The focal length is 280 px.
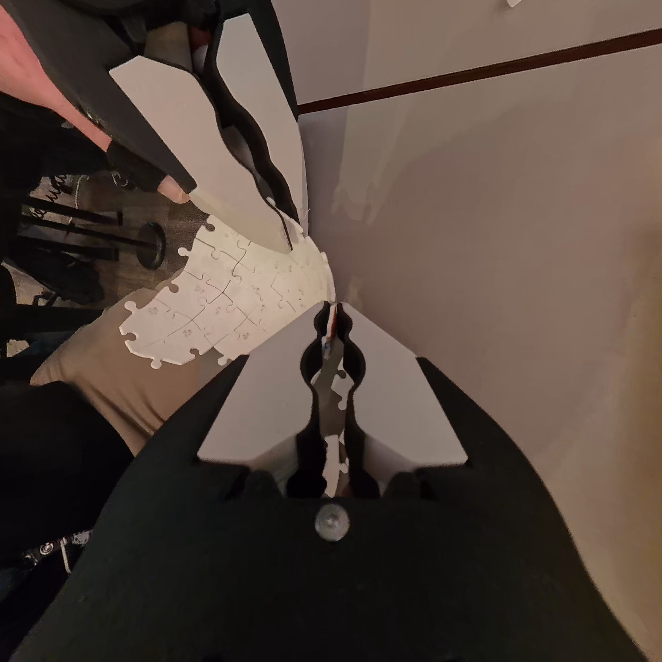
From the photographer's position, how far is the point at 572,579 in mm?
47

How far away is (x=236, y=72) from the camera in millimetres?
118

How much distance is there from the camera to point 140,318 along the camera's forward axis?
0.17 metres

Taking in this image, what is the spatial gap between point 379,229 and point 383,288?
0.03 m

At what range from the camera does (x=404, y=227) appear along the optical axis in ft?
0.50

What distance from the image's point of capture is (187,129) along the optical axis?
0.11 m

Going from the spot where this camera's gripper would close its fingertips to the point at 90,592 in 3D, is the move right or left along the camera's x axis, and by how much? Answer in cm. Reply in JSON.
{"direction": "left", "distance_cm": 3.9}

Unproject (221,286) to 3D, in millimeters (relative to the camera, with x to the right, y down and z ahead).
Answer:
(-74, -30, 189)

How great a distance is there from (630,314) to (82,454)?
1.445 feet

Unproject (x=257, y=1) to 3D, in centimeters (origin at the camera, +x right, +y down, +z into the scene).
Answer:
(-3.1, -13.8, 11.6)

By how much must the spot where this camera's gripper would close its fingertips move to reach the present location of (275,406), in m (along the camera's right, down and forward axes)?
(-0.016, 0.036, -0.076)

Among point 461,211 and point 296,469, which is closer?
point 296,469

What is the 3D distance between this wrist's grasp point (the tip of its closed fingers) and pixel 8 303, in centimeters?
40.6

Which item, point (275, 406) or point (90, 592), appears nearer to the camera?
point (90, 592)

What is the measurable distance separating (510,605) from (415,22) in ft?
0.80

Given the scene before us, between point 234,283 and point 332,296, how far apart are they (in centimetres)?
7.9

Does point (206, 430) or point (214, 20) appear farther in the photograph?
point (214, 20)

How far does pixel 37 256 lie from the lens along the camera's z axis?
62.10 inches

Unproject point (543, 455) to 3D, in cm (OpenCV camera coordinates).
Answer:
(9.6, 5.6, 12.5)

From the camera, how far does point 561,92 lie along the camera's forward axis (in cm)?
11.7

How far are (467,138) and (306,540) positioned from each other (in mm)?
172

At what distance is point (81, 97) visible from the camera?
0.305 feet

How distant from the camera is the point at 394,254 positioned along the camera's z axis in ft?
0.51

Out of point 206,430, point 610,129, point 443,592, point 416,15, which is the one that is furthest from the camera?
point 416,15

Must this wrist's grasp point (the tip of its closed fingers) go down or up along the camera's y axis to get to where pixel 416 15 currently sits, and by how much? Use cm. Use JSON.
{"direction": "up", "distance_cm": 16.1}

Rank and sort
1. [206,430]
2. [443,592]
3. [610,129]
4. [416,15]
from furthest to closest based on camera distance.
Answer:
1. [416,15]
2. [610,129]
3. [206,430]
4. [443,592]

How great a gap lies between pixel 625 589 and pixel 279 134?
0.25 metres
